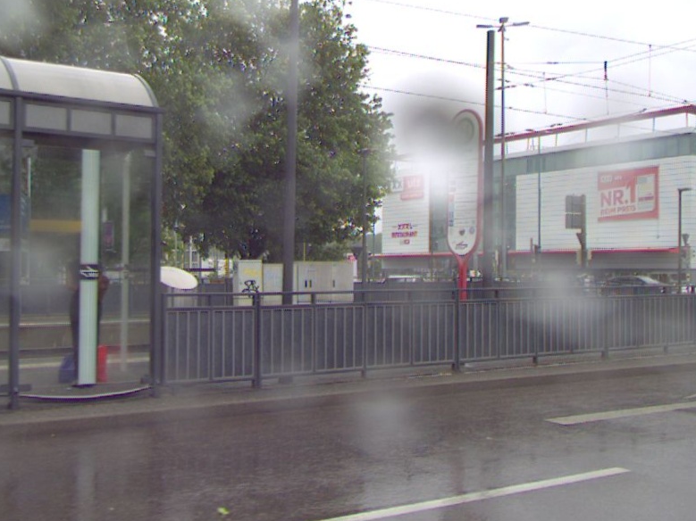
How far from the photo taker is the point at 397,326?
1023 centimetres

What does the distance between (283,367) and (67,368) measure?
2265 millimetres

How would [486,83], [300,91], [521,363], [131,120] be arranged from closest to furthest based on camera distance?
[131,120]
[521,363]
[486,83]
[300,91]

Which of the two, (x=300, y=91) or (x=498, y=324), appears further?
(x=300, y=91)

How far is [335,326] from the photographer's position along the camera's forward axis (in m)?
9.63

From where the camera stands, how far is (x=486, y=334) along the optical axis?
36.4ft

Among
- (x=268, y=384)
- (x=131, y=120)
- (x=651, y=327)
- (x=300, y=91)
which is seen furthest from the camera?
(x=300, y=91)

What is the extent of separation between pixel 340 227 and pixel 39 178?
1587 cm

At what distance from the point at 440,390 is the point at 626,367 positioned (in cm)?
345

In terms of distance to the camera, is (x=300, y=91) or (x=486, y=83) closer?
(x=486, y=83)

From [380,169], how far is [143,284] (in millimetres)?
40590

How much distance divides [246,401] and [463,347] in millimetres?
3497

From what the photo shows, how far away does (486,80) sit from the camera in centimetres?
2906

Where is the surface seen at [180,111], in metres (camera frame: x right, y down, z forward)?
(-7.25, -6.19, 37.18)

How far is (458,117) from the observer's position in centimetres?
1126

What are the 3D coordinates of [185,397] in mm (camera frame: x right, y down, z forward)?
(-1506, 1214, 8001)

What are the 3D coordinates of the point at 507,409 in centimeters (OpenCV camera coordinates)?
(196, 180, 1135)

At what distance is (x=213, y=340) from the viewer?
868cm

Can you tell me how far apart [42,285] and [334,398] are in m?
13.6

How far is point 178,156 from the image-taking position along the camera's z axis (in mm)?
39009

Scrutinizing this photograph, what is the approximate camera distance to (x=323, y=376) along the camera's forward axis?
9.41 m

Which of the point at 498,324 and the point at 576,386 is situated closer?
the point at 576,386

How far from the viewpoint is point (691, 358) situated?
1282 cm
